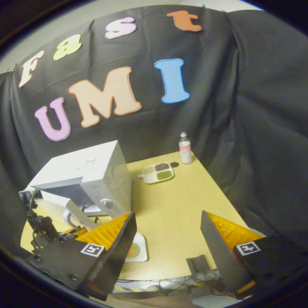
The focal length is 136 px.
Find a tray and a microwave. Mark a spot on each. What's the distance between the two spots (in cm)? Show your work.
Tray: pixel (157, 171), depth ~ 72.3 cm
Microwave: pixel (87, 179), depth ~ 35.9 cm
Gap in the image plane ~ 19.0 cm
Depth gap = 72.3 - 35.9 = 36.4 cm
Straight-line distance = sqrt(gap in the image plane**2 + depth gap**2) = sqrt(19.0**2 + 36.4**2) = 41.1 cm
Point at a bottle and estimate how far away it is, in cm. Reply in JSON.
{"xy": [185, 148], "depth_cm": 69.3}
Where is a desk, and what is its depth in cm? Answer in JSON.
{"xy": [173, 214], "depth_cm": 48.1}
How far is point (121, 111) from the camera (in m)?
0.67
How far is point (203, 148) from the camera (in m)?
0.88
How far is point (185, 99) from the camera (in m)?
0.71
